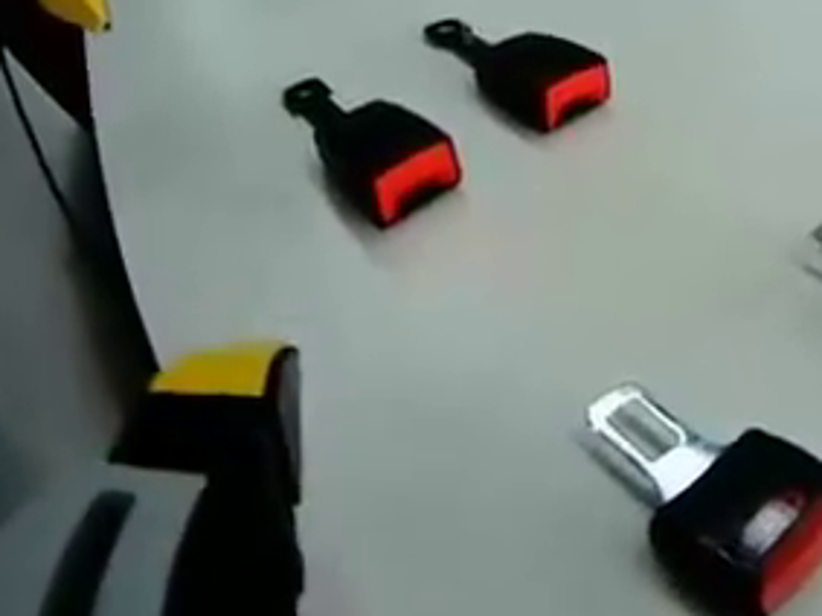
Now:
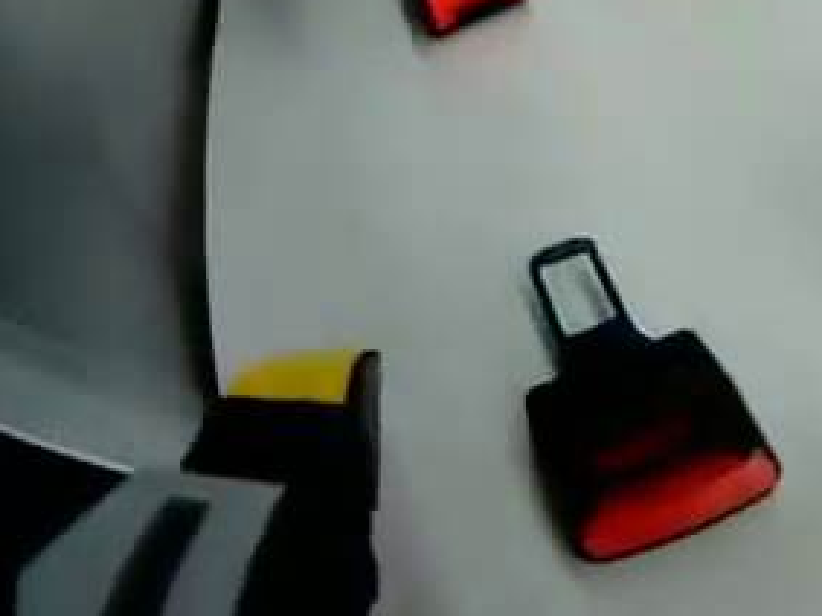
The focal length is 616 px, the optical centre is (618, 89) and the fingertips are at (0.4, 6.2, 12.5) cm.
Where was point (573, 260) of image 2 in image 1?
[626, 401]
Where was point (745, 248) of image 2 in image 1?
[744, 361]
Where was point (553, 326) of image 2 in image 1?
[632, 462]
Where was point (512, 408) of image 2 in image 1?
[637, 541]
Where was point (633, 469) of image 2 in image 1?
[775, 536]
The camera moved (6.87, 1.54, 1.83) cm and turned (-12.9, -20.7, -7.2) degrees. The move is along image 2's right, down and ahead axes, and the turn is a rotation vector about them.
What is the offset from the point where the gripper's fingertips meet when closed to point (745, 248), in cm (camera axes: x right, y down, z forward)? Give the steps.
Same point in image 1: (744, 361)
Lens distortion: significant, but it mostly cancels in the depth
Without the rotation = (744, 361) rotated by (12.9, 20.7, 7.2) degrees = (954, 261)
Disparity in x = 954 − 745 = 209 px
Pixels from centre = 954 − 618 = 336 px
Depth = (focal length × move right − pixels from centre × move ahead) ÷ disparity = (616 × 6.87 − 336 × 1.83) ÷ 209 = (4231.92 − 614.88) ÷ 209 = 3617.04 ÷ 209 = 17.3 cm
Right of the camera ≈ 3.7 cm
Down from the camera ≈ 4.6 cm
Offset = (right, down, depth) − fingertips = (3.7, 4.6, 17.3) − (0.4, 6.2, 12.5) = (3.3, -1.6, 4.8) cm
Would the fingertips close on that exact spot? no
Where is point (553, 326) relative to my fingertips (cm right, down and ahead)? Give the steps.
Same point in image 1: (632, 462)
Lens distortion: significant, but it mostly cancels in the depth
Without the rotation = (632, 462) rotated by (12.9, 20.7, 7.2) degrees = (815, 320)
Disparity in x = 815 − 553 = 262 px
Pixels from centre = 815 − 618 = 197 px
Depth = (focal length × move right − pixels from centre × move ahead) ÷ disparity = (616 × 6.87 − 197 × 1.83) ÷ 262 = (4231.92 − 360.51) ÷ 262 = 3871.41 ÷ 262 = 14.8 cm
Right of the camera ≈ -1.7 cm
Down from the camera ≈ 6.0 cm
Offset = (right, down, depth) − fingertips = (-1.7, 6.0, 14.8) − (0.4, 6.2, 12.5) = (-2.1, -0.2, 2.3) cm
Would the fingertips close on that exact spot? no
